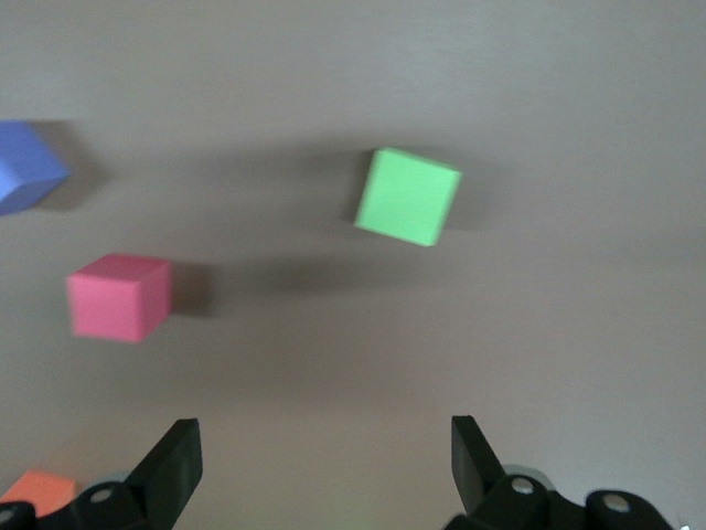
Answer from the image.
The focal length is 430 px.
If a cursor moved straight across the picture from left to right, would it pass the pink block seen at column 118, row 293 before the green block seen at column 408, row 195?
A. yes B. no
A
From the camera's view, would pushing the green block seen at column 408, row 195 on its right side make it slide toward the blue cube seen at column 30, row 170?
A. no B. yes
B
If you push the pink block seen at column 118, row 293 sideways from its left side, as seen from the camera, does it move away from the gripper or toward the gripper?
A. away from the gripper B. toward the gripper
B
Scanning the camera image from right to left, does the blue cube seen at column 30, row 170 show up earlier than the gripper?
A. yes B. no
B
